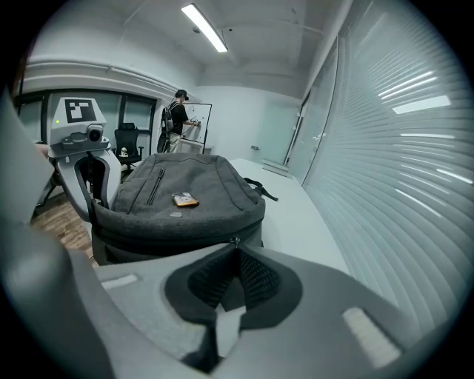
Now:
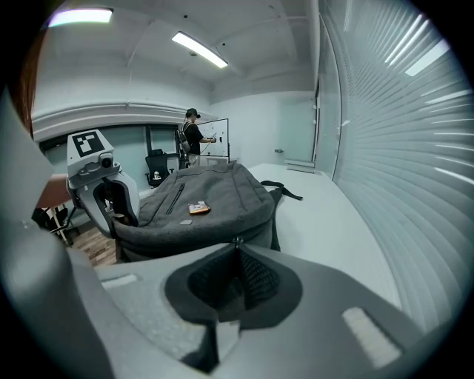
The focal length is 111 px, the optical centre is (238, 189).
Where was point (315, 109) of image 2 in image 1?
[298, 117]
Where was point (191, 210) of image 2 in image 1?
[178, 202]
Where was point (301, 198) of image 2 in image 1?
[277, 199]
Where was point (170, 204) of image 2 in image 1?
[150, 193]
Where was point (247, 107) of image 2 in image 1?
[234, 98]
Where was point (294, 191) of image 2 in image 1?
[271, 192]
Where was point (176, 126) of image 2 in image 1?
[155, 101]
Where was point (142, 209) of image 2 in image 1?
[118, 197]
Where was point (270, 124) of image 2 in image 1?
[252, 121]
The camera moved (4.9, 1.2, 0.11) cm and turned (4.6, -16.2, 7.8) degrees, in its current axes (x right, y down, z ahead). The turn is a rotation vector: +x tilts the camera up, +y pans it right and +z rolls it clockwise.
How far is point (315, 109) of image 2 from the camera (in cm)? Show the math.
Same point in image 1: (298, 117)
Lens distortion: too large to triangulate
Depth: about 187.9 cm
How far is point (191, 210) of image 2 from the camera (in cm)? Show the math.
Same point in image 1: (178, 202)
Lens distortion: too large to triangulate
Depth: about 23.3 cm
